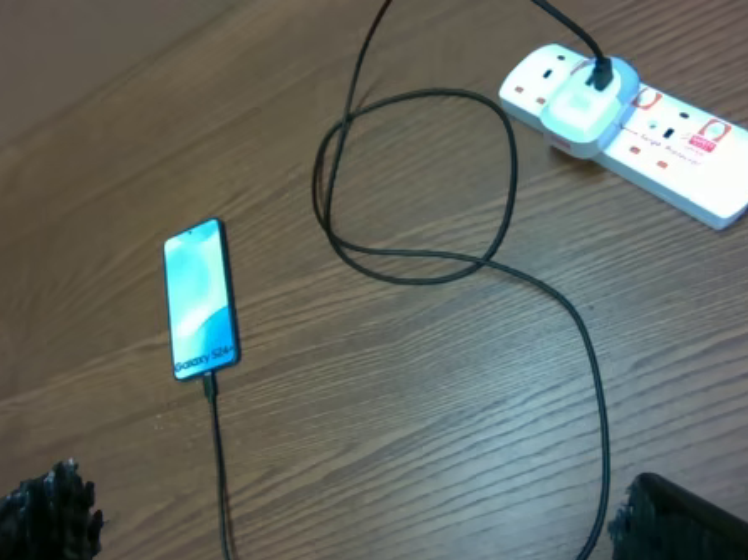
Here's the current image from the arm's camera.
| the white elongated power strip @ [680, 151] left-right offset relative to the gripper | 223 millimeters to the right. |
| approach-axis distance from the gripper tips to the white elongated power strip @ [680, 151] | 325 millimeters. |
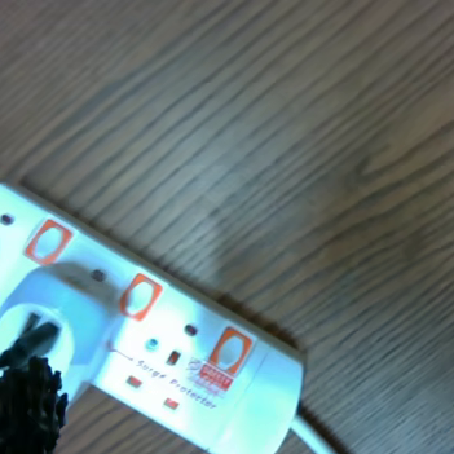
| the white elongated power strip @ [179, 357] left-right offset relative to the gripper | 48 millimeters to the left. |
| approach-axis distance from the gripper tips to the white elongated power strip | 95 millimeters. |
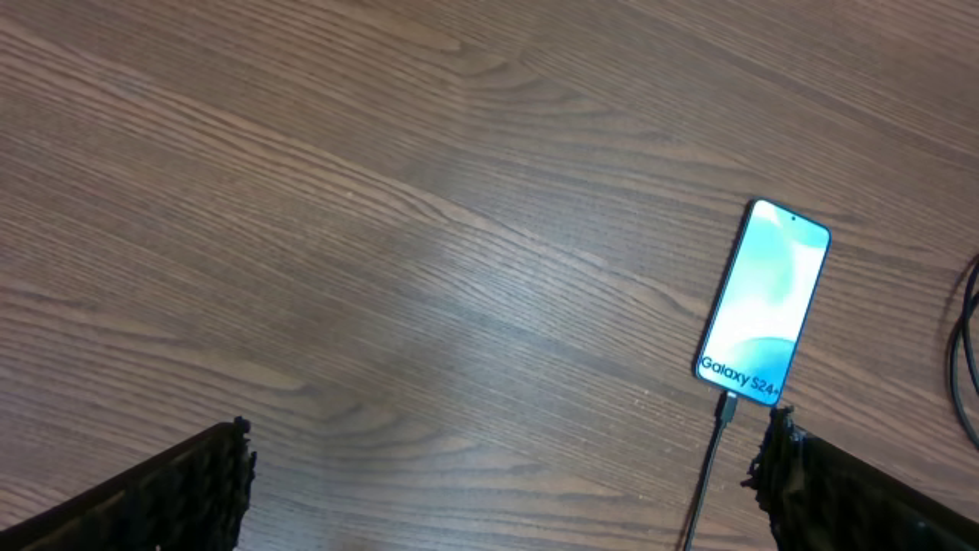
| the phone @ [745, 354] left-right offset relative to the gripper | 203 millimeters to the right. |
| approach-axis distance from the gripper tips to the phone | 256 millimeters. |
